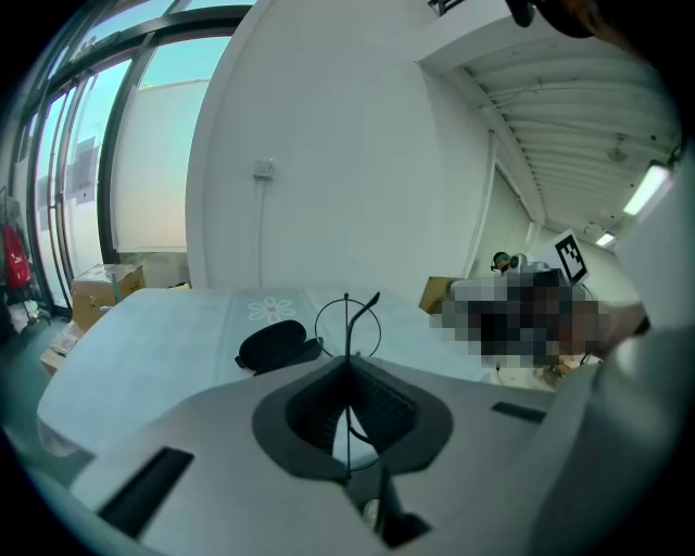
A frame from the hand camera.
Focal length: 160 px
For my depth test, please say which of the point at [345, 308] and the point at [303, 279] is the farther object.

point at [303, 279]

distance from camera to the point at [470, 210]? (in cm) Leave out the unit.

129.6

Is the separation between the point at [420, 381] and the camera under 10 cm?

yes

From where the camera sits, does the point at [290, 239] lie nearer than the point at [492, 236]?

yes

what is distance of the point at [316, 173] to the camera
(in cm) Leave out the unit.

73.9

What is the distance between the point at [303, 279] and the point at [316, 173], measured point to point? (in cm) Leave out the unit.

57.8

